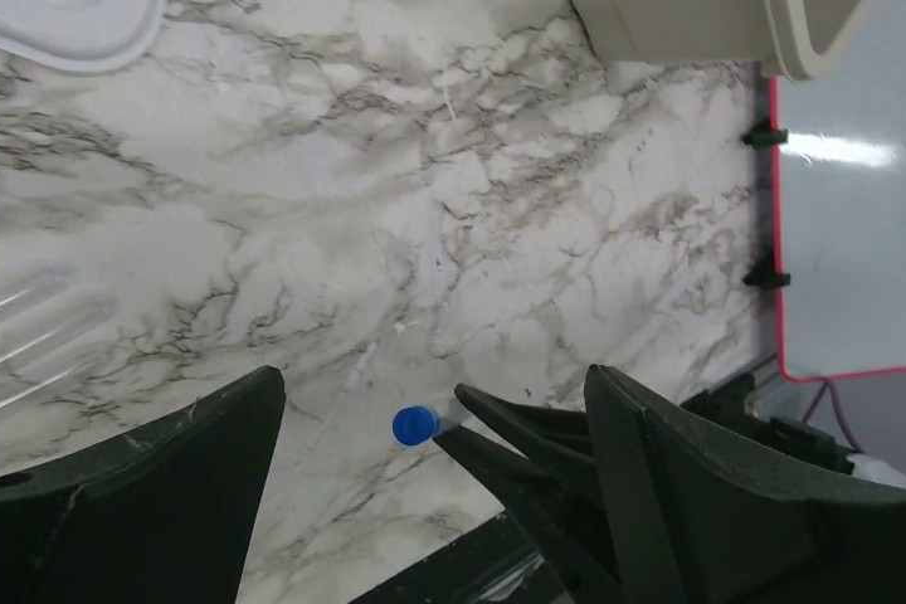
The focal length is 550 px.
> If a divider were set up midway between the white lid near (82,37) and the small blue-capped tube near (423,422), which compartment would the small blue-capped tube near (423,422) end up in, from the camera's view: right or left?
Right
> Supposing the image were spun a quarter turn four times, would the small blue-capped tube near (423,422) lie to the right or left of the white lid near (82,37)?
Right
